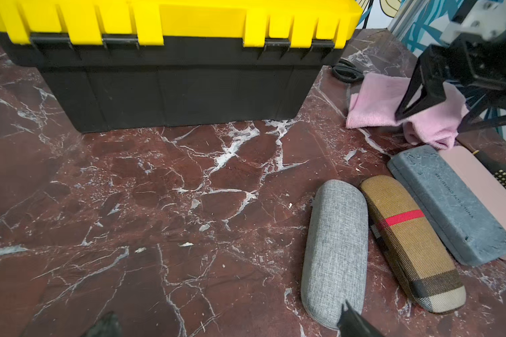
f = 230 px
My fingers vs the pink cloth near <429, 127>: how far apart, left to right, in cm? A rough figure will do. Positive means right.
31
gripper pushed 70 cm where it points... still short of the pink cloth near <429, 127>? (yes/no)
no
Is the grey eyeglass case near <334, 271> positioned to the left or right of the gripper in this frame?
right
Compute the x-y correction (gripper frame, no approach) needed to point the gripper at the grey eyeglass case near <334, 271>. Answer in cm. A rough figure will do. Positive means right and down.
[11, 8]
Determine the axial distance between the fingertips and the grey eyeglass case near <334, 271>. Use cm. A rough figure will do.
11
